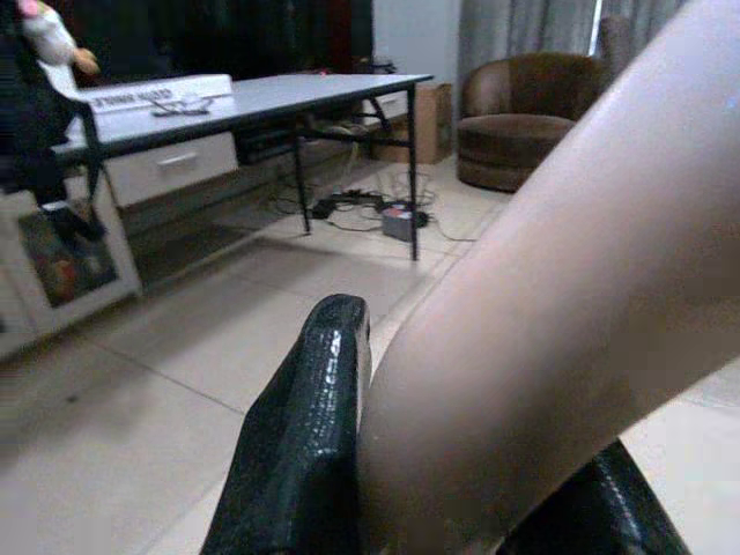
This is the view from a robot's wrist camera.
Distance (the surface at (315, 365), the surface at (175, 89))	123 cm
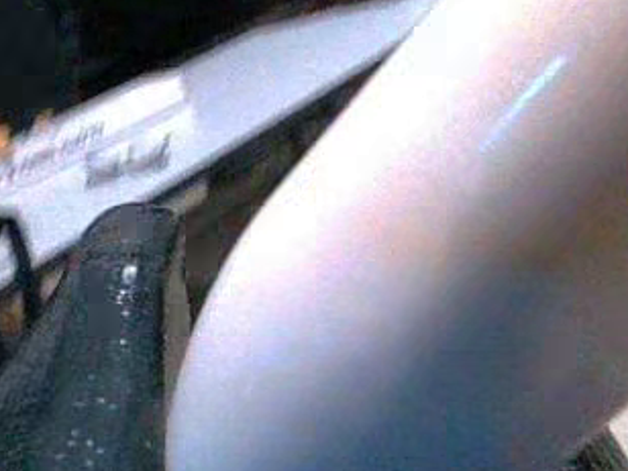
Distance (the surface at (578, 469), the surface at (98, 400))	4 cm
